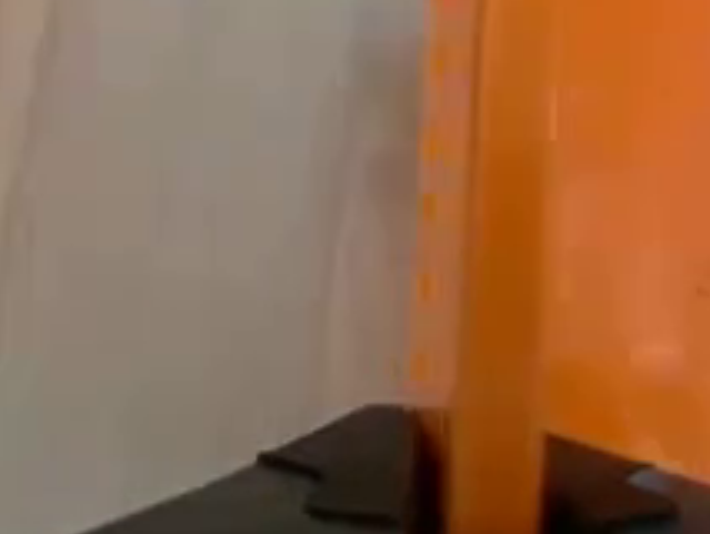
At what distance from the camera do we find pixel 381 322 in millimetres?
169

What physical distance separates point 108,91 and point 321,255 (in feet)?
0.15

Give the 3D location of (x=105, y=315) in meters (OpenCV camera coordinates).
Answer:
(-0.039, 0.008, 0.167)

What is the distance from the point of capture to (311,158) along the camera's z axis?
0.17 metres

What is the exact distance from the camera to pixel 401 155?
17.6cm

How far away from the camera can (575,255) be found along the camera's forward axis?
16.0cm

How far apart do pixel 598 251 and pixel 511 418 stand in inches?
3.49

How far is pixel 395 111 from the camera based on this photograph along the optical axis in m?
0.18

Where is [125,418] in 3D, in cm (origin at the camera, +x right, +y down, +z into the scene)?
(-3.5, 2.3, 16.3)

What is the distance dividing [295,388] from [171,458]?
2.1 centimetres

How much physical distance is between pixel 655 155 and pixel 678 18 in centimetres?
2.3

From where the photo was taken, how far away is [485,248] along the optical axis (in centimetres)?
7.9

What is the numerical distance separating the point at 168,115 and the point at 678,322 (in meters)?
0.09

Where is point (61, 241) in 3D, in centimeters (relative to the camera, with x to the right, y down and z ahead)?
(-4.7, -0.4, 16.9)

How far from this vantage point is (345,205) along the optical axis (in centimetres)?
17.4

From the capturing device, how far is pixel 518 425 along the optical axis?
77mm

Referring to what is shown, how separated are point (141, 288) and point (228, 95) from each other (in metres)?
0.04

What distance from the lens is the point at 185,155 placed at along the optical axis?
174 millimetres
